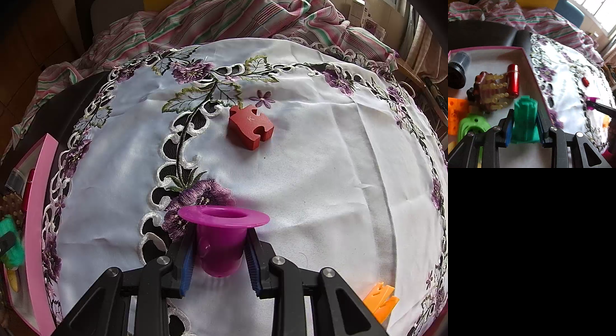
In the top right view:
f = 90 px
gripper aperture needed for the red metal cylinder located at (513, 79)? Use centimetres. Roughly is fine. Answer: 2 centimetres
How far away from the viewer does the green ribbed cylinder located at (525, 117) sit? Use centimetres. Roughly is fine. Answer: 10 centimetres
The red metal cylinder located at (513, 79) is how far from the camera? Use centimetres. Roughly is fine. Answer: 16 centimetres
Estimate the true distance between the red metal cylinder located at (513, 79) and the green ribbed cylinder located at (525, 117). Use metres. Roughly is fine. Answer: 0.08 metres
